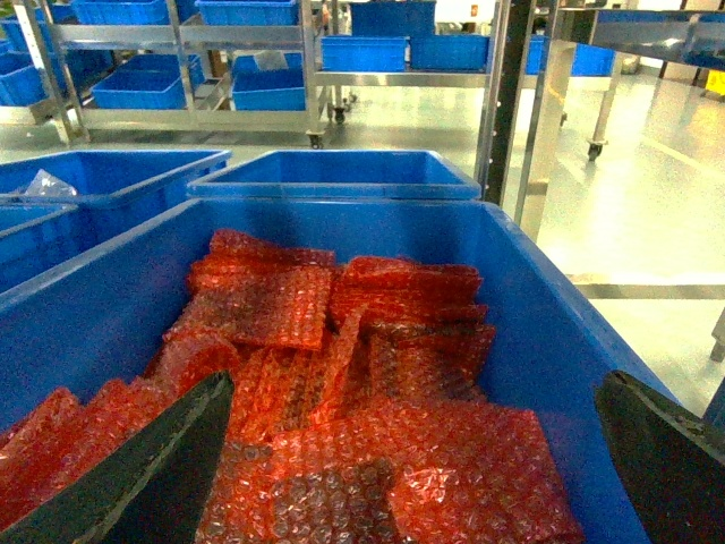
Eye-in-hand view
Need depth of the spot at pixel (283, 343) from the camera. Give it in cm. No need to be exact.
Measured from the camera, the spot at pixel (283, 343) is 37 centimeters away.
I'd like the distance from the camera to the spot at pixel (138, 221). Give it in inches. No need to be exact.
The estimated depth of the spot at pixel (138, 221) from the camera is 23 inches.
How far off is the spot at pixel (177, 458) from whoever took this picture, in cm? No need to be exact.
Along the camera's viewing axis, the spot at pixel (177, 458) is 7 centimeters out.
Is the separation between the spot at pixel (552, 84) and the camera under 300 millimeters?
No.
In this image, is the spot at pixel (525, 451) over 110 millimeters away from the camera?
Yes.
